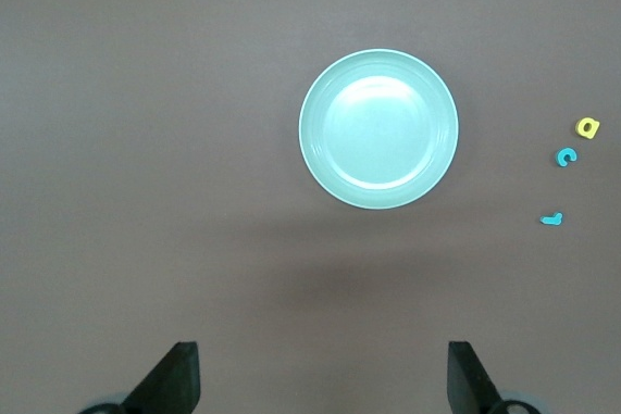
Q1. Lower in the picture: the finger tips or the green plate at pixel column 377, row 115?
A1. The finger tips

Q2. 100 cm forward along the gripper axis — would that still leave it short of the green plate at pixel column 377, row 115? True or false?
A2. False

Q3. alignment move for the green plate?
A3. 4.3 cm right, 12.6 cm up

